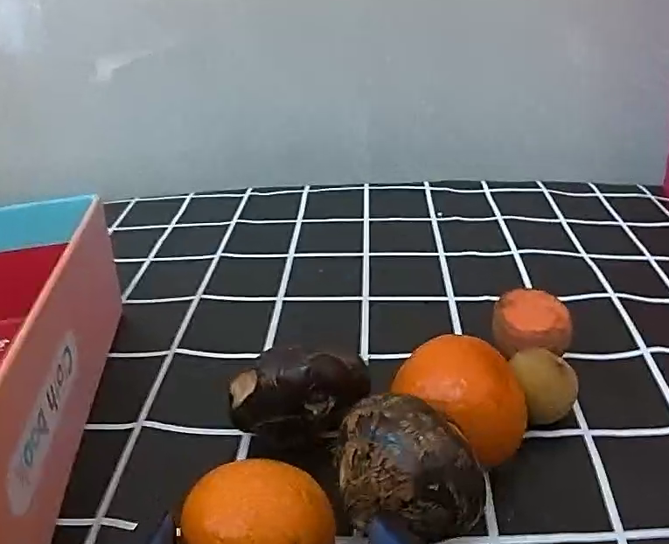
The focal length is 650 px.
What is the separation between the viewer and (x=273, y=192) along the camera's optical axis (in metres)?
0.43

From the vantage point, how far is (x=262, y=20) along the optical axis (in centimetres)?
42.7

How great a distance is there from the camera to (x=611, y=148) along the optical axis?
45.0cm

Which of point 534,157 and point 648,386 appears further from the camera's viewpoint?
point 534,157

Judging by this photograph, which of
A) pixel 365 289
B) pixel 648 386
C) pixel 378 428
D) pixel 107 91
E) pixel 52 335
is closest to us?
pixel 378 428

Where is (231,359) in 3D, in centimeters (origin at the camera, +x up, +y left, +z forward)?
(-3.4, 4.1, 25.7)

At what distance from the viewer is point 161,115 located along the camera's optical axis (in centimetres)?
45.6

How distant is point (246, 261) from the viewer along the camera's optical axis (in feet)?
1.11

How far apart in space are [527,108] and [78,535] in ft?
1.30

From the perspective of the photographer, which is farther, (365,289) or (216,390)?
(365,289)

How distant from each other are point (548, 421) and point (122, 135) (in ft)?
1.23

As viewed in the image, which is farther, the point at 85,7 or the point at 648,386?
the point at 85,7

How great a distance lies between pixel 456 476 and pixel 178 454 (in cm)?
9.7

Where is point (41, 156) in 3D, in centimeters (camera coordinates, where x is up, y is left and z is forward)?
(9.6, 22.4, 46.9)

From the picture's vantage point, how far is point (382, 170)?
466 mm

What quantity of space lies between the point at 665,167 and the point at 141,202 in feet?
1.26

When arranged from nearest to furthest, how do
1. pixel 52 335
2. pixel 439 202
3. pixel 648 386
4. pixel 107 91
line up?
pixel 52 335 < pixel 648 386 < pixel 439 202 < pixel 107 91

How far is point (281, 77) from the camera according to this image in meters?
0.44

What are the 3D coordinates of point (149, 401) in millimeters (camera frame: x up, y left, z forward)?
(-47, 68, 232)

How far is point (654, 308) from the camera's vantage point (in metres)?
0.28

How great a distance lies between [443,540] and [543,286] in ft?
0.57

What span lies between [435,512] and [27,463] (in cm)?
10.9

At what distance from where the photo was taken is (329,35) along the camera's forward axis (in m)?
0.43
